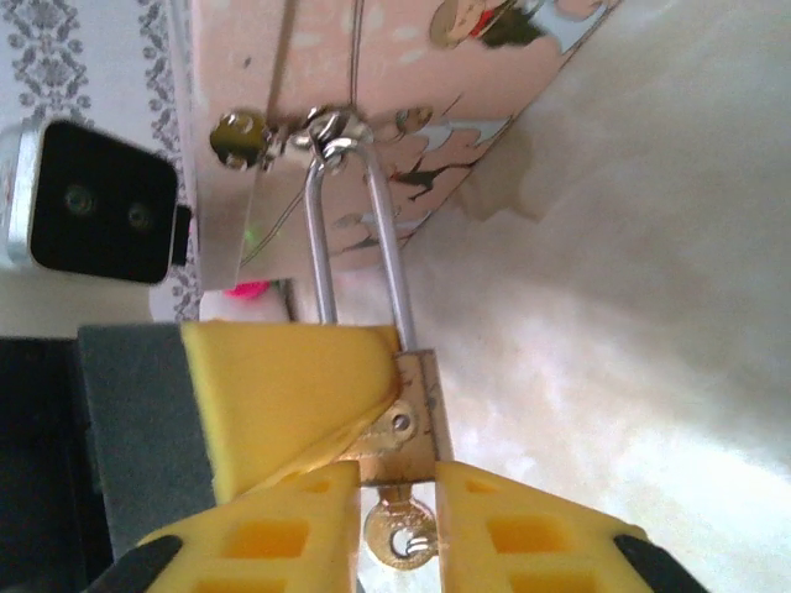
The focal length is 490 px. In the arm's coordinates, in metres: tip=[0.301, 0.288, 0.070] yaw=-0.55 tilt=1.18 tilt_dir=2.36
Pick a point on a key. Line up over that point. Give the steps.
Key: at (398, 534)
Spot straight below the gripper: (622, 425)
Offset right in the image ≈ 0.001 m
Offset up in the image ≈ -0.011 m
Image right, in the arm's axes = (cos(yaw), sin(yaw)) = (cos(-0.55), sin(-0.55)) = (0.853, -0.523)
Image up, in the arm's axes = (-sin(yaw), cos(yaw)) = (0.523, 0.853)
Move = offset right × image right + offset up × image up = 0.001 × (0.853, -0.523) + (-0.011) × (0.523, 0.853) = (-0.005, -0.010) m
Goal = tip + move = (0.301, 0.288) + (-0.005, -0.010) = (0.296, 0.278) m
Distance to move = √((-0.005)² + (-0.010)²) = 0.011 m
Lined up before the move (within 0.02 m)? 0.011 < 0.02, so yes
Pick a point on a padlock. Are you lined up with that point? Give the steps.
Padlock: at (418, 408)
Spot straight below the gripper: (622, 425)
Offset right in the image ≈ -0.003 m
Offset up in the image ≈ 0.013 m
Image right, in the arm's axes = (cos(yaw), sin(yaw)) = (cos(-0.55), sin(-0.55)) = (0.853, -0.523)
Image up, in the arm's axes = (-sin(yaw), cos(yaw)) = (0.523, 0.853)
Move = offset right × image right + offset up × image up = -0.003 × (0.853, -0.523) + 0.013 × (0.523, 0.853) = (0.004, 0.013) m
Goal = tip + move = (0.301, 0.288) + (0.004, 0.013) = (0.305, 0.301) m
Distance to move = √(0.004² + 0.013²) = 0.014 m
Lined up (within 0.02 m)? 0.014 < 0.02, so yes
